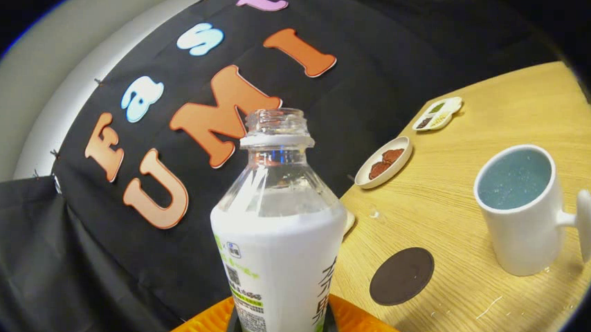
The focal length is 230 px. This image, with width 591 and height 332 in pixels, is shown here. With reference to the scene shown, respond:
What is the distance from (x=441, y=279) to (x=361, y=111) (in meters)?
0.704

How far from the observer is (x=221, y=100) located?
29.76 inches

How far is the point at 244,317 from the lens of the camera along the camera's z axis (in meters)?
0.087

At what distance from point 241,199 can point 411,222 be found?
34.4 centimetres

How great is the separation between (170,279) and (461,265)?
0.949 metres

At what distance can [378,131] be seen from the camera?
78.0cm

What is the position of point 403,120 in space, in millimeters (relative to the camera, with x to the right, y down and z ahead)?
(413, -214, 792)

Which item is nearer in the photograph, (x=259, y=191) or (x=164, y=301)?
(x=259, y=191)

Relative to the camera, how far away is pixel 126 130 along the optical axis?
77.2cm

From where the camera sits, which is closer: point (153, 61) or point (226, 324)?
point (226, 324)

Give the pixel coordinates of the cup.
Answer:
[516,209]

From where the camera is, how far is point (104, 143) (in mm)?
768

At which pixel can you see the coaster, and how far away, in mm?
(401,276), 247 mm

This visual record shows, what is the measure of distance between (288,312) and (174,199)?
80.2 cm

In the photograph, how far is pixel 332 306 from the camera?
106 mm

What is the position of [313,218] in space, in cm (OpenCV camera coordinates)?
(0.6, 2.2, 7.9)

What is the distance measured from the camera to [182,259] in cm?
72.5

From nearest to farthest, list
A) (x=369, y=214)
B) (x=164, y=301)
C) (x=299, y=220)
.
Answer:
(x=299, y=220)
(x=369, y=214)
(x=164, y=301)

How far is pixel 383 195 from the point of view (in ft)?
1.639
